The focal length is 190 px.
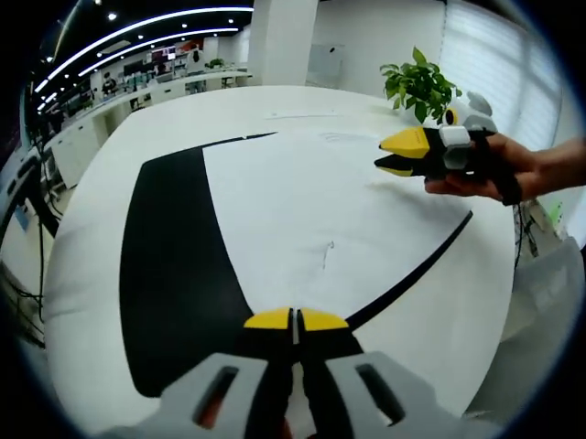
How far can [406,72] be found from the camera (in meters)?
0.56

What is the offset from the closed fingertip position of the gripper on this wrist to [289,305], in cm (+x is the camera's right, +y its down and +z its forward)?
(-0.7, 0.0, 0.8)

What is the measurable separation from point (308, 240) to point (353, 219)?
5.5cm

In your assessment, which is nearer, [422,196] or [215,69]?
[422,196]

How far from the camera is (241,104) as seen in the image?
489 millimetres

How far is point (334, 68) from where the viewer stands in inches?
93.89

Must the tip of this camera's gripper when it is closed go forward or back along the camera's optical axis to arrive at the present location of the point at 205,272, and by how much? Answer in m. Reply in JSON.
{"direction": "forward", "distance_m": 0.021}

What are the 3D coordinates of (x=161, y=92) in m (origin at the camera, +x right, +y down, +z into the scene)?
(-1.409, -1.341, 1.330)

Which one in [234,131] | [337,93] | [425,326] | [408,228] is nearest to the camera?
[425,326]

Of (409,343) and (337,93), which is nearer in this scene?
(409,343)

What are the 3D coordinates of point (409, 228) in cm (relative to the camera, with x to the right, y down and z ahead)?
(12.4, 0.9, 18.3)

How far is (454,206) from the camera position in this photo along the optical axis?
22.8cm

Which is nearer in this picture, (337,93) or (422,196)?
(422,196)

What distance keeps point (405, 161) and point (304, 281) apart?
170 mm

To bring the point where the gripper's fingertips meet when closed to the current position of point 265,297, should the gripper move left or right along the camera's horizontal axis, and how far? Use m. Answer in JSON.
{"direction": "left", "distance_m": 0.024}

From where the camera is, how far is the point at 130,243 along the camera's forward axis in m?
0.14

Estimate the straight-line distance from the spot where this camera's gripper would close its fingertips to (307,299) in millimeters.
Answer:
13

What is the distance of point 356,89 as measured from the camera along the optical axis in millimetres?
2362

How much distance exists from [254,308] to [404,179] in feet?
0.86

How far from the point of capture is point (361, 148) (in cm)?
30.6

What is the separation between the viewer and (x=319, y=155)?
27.1 cm

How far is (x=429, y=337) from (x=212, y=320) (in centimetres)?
17.1

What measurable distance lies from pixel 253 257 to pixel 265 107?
47.5cm

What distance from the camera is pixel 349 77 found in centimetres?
233.4

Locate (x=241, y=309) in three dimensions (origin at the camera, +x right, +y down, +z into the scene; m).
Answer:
(-0.037, 0.062, 0.120)

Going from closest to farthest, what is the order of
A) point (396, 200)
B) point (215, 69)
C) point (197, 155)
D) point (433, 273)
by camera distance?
1. point (433, 273)
2. point (396, 200)
3. point (197, 155)
4. point (215, 69)

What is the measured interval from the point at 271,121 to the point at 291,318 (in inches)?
15.65
